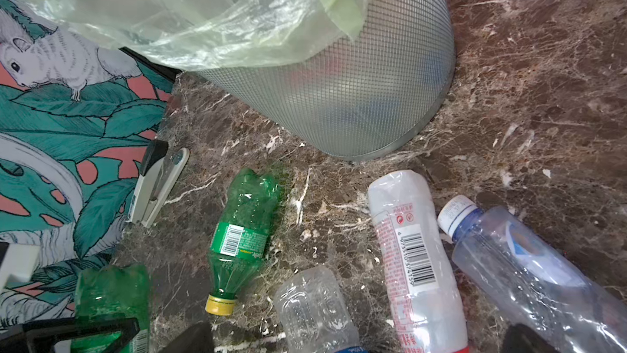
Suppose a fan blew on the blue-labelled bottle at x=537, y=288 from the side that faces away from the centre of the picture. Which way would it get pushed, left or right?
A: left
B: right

A: left

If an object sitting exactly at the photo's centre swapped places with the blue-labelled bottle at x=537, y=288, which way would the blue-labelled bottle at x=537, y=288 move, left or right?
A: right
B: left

B: left

